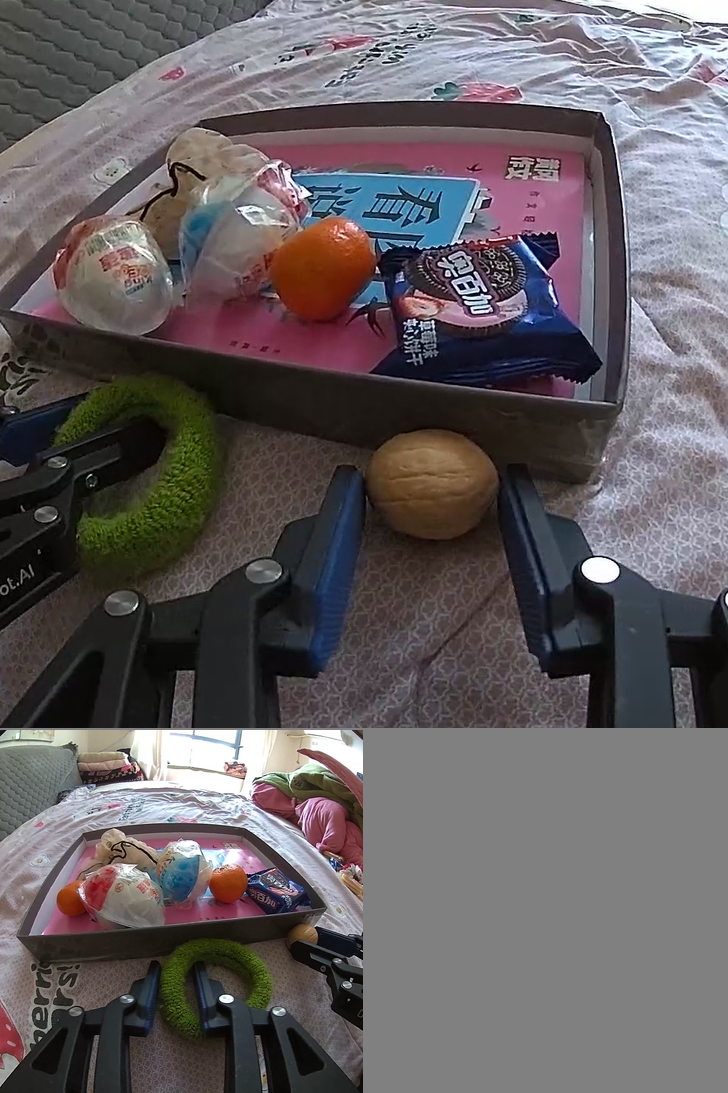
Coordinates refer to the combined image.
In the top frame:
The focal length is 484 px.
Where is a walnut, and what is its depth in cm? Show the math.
Position in the image: (431, 473)
Edge pixels: (432, 430), (432, 541)
Apparent span = 541 - 430 = 111 px
Actual span ≈ 2.8 cm
Distance from the camera = focal length × actual span / apparent span = 484 × 2.8 / 111 = 12.2 cm
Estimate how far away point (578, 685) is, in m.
0.094
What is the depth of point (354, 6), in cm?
69.6
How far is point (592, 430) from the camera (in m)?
0.117
